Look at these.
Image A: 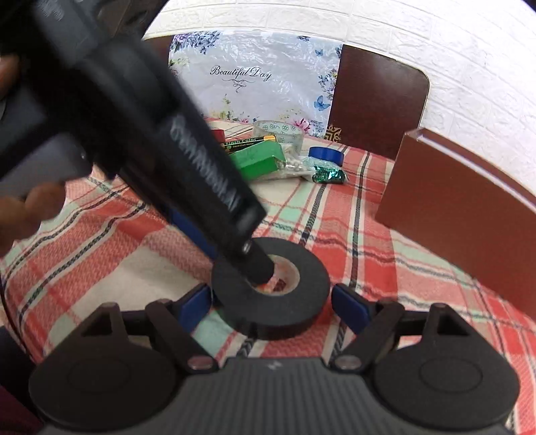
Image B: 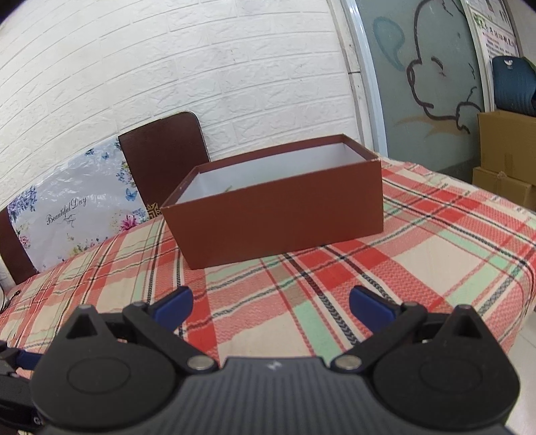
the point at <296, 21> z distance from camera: 53.2 centimeters
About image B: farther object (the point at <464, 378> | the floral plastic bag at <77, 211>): the floral plastic bag at <77, 211>
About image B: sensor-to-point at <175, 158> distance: 57.3 centimeters
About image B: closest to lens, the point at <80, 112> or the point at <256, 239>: the point at <256, 239>
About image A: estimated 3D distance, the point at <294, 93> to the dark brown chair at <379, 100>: 19.4 centimeters
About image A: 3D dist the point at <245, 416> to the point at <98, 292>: 14.4 centimeters
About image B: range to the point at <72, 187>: 49.7 centimeters
